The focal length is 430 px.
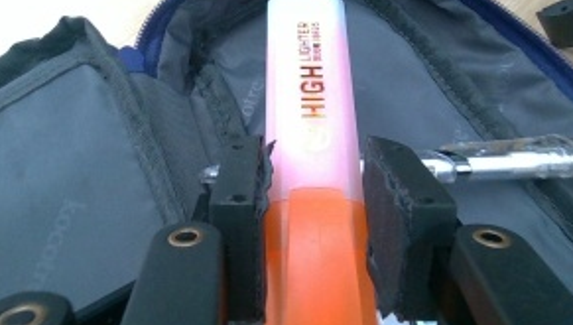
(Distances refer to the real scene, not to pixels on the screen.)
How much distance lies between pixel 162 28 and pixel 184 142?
2.04 inches

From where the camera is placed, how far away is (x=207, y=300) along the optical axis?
0.060m

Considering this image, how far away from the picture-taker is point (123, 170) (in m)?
0.142

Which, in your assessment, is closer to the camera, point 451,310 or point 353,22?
point 451,310

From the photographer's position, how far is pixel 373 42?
0.195m

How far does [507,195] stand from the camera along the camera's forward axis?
0.526 feet

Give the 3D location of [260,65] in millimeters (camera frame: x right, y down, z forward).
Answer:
(-12, -44, 197)

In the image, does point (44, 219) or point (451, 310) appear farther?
point (44, 219)

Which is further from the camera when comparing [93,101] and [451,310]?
[93,101]

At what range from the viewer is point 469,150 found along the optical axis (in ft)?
0.514

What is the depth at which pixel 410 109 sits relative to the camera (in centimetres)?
18.1

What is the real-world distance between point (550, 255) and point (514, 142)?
4.2cm

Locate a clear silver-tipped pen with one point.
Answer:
[524, 160]

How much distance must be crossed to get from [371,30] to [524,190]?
3.72 inches

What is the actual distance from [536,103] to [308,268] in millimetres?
135

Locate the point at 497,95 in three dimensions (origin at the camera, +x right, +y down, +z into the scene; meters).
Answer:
(0.088, -0.028, 0.178)

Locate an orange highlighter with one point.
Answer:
[316, 180]

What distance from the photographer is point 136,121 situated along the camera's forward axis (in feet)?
0.491

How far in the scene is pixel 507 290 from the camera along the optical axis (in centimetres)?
6.0
